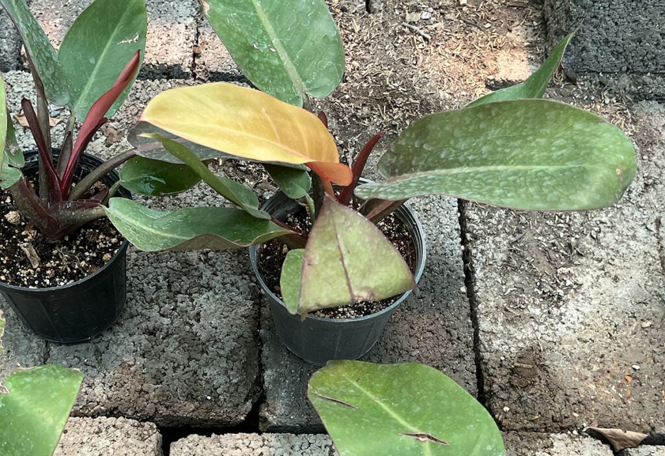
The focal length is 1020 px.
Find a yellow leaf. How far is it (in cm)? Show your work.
Position in the image: (247, 126)
Opposite edges: (150, 101), (351, 170)
Size in pixels = sqrt((351 - 150)**2 + (170 - 101)**2) = 213 px
True size ~ 13.0 cm
Depth = focal length * true size / size in pixels = 1020 * 13.0 / 213 = 62.3 cm
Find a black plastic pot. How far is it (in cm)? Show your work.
Position in the image: (332, 331)
Opposite edges: (295, 352), (409, 208)
Size in pixels = sqrt((409 - 295)**2 + (352 - 208)**2) = 184 px
True size ~ 15.1 cm
Depth = focal length * true size / size in pixels = 1020 * 15.1 / 184 = 83.7 cm
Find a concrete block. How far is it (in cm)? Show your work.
Position in the image: (402, 335)
Opposite edges: (260, 425), (462, 277)
Size in pixels = sqrt((462 - 260)**2 + (425 - 277)**2) = 250 px
True size ~ 22.4 cm
Depth = focal length * true size / size in pixels = 1020 * 22.4 / 250 = 91.4 cm
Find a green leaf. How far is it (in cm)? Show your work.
Position in the image: (509, 158)
Opposite edges: (380, 162), (633, 155)
Size in pixels = sqrt((633 - 380)**2 + (162 - 155)**2) = 253 px
True size ~ 16.1 cm
Depth = focal length * true size / size in pixels = 1020 * 16.1 / 253 = 64.9 cm
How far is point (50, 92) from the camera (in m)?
0.764
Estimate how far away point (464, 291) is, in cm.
93.9
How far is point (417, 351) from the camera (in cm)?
90.6
